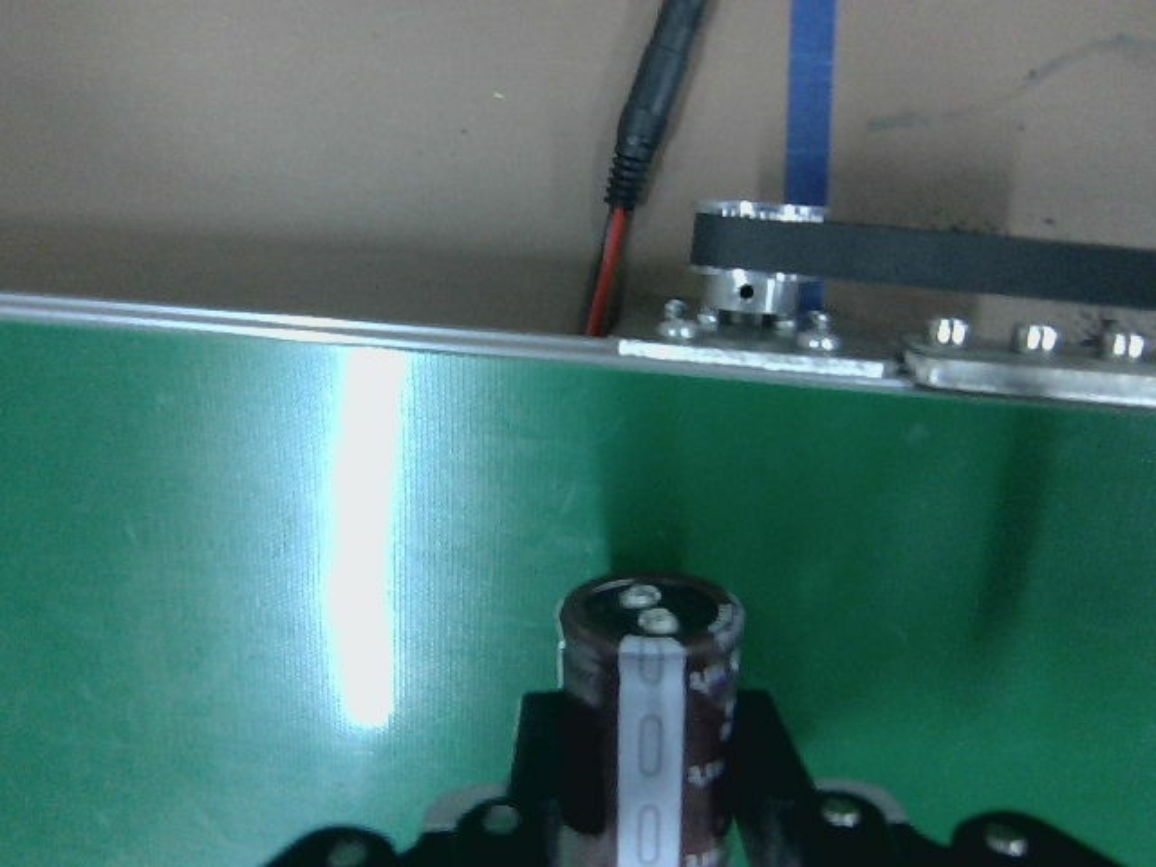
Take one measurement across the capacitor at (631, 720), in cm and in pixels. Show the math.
Actual span ≈ 2.7 cm
Edge pixels: (564, 720), (732, 720)
Apparent span = 732 − 564 = 168 px
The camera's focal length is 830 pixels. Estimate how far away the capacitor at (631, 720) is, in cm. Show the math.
Distance from the camera = focal length × actual span / apparent span = 830 × 2.7 / 168 = 13.3 cm
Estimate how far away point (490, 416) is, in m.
0.15
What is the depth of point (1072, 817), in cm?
15.4
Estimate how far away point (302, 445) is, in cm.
15.8
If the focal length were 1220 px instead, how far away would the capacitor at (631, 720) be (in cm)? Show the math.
Distance from the camera = focal length × actual span / apparent span = 1220 × 2.7 / 168 = 19.6 cm
